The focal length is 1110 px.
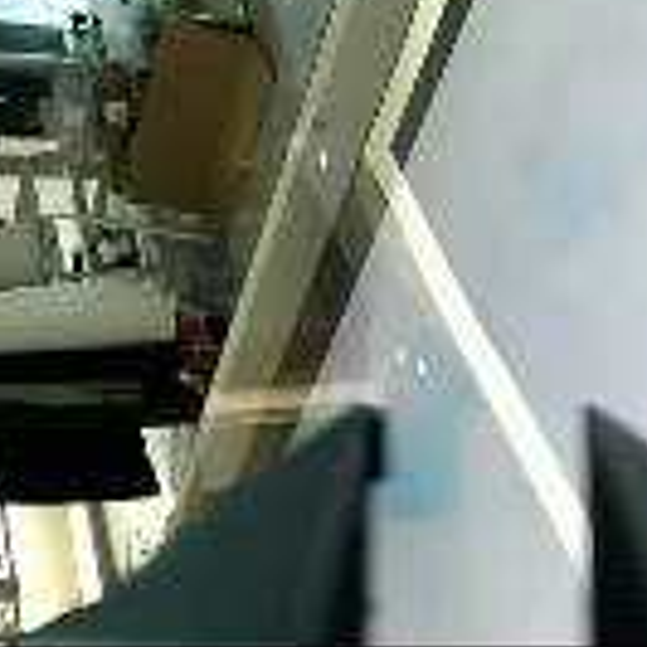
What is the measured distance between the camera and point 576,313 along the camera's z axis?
1.466ft

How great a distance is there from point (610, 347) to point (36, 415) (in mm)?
2308

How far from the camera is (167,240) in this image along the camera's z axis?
288.4cm

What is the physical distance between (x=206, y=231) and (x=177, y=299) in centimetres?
18.2

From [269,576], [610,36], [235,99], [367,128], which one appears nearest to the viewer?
[269,576]

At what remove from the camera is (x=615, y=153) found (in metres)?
0.42

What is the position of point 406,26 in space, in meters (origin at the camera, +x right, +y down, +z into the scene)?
(0.041, -0.147, 0.549)

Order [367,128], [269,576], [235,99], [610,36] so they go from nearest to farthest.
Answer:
[269,576] < [610,36] < [367,128] < [235,99]

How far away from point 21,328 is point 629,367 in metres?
2.28

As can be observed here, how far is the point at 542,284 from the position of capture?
46.6cm

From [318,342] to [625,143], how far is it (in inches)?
10.78

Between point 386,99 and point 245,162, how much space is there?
209.4 cm

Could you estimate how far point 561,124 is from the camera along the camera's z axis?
452 millimetres

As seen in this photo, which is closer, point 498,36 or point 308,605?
point 308,605

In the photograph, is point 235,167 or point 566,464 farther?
point 235,167

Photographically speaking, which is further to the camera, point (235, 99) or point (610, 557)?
point (235, 99)

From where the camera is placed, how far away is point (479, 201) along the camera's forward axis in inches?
19.89

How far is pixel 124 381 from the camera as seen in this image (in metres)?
2.67

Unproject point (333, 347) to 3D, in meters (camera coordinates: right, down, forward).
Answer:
(0.006, 0.014, 0.635)

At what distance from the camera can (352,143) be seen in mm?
598

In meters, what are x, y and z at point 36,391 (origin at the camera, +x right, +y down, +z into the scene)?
(-0.662, 0.157, 2.591)

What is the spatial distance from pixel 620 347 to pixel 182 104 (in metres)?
2.19

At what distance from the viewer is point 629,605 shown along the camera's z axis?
13.1 cm
